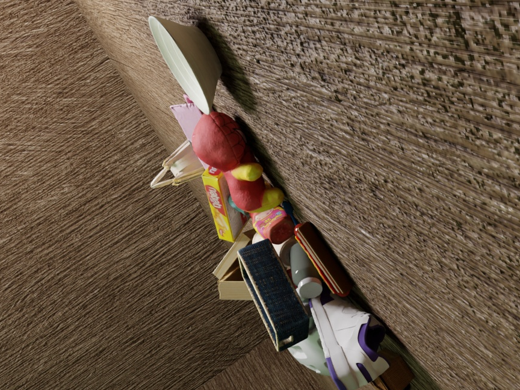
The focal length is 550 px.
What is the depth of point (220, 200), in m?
1.20
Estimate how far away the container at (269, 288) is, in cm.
109.1
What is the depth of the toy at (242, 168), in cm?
104.8
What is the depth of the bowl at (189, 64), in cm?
90.0
